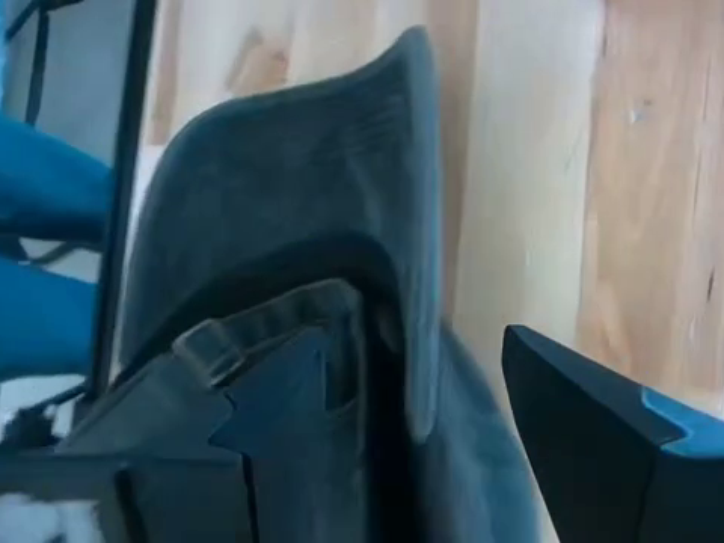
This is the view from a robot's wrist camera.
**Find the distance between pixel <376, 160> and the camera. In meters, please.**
0.19 meters

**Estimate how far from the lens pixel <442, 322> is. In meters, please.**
0.19 meters

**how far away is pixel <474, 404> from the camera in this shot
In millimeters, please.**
170 millimeters

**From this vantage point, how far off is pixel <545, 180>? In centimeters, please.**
18 centimeters

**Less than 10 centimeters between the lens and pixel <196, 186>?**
no

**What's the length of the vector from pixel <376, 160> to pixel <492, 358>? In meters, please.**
0.09 meters

